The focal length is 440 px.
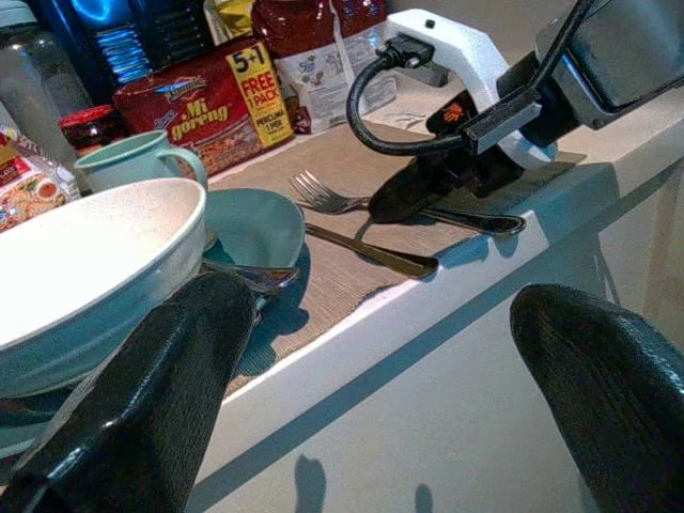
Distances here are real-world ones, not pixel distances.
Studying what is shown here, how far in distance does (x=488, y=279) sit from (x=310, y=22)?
1.282 ft

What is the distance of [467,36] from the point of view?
218 millimetres

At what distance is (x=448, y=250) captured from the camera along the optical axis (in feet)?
0.82

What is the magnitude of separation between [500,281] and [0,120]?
565 mm

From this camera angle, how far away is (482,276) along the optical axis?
10.19 inches

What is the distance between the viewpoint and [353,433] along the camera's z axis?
27.3 cm

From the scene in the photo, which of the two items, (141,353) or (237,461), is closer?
(141,353)

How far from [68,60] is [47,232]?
36.6 cm

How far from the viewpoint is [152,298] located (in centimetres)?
18.0

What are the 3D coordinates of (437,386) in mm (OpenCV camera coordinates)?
(63, 90, 302)

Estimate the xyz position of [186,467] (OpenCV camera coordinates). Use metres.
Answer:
(-0.027, 0.036, 0.073)

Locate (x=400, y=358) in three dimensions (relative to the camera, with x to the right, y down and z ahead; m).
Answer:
(0.033, 0.063, 0.268)

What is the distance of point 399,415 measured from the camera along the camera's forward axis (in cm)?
29.1

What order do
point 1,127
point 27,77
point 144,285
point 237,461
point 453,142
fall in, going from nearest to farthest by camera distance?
1. point 144,285
2. point 453,142
3. point 237,461
4. point 1,127
5. point 27,77

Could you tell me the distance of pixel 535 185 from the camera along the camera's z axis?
0.29 m

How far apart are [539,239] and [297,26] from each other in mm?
383

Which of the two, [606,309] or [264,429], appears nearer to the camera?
[606,309]

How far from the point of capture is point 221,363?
0.09 meters

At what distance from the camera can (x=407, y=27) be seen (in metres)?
0.22

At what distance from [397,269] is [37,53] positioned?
1.655 feet

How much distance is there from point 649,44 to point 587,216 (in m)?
0.14

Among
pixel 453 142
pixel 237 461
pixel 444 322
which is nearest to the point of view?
pixel 453 142

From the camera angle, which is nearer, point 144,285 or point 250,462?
point 144,285
